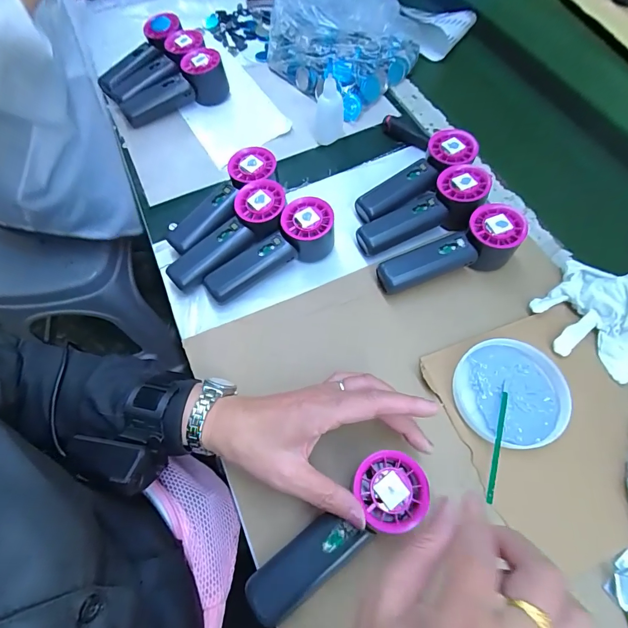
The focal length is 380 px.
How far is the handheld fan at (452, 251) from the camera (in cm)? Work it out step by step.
Opposite edges: (387, 294), (524, 217)
Real size ≈ 16.9 cm
Size in pixels = √((524 - 387)² + (294 - 217)²) = 157 px
Distance from the camera = focal length · real size / size in pixels = 380 · 16.9 / 157 = 40.9 cm
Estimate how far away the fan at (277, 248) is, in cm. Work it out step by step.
Opposite edges: (220, 303), (330, 206)
Real size ≈ 16.3 cm
Size in pixels = √((330 - 220)² + (303 - 206)²) = 147 px
Distance from the camera = focal length · real size / size in pixels = 380 · 16.3 / 147 = 42.1 cm
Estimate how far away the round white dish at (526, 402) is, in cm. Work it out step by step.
Opposite edges: (452, 393), (570, 393)
Real size ≈ 11.2 cm
Size in pixels = 570 - 452 = 118 px
Distance from the camera = focal length · real size / size in pixels = 380 · 11.2 / 118 = 36.1 cm
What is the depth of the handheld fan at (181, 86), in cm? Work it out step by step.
Opposite edges: (119, 106), (226, 76)
Real size ≈ 16.1 cm
Size in pixels = √((226 - 119)² + (106 - 76)²) = 111 px
Distance from the camera = focal length · real size / size in pixels = 380 · 16.1 / 111 = 55.1 cm
